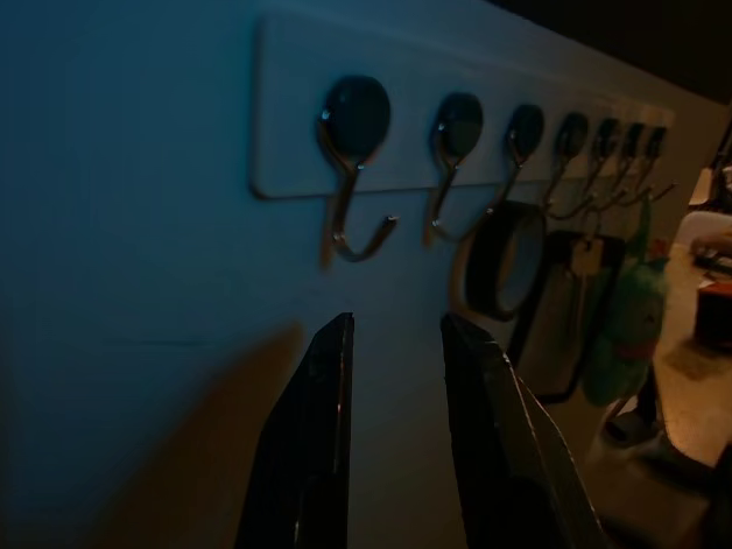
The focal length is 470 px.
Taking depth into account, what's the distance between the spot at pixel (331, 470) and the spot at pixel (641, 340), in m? It's about 0.261 m.
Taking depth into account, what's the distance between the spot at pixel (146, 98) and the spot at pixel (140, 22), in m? It's about 0.011 m.
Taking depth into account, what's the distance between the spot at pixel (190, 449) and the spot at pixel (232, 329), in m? It's about 0.030 m.
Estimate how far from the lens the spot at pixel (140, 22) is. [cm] Maybe 7.2 cm.
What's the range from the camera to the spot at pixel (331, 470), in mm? Maybe 69 mm.
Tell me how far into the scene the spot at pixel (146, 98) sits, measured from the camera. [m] Around 0.076 m.
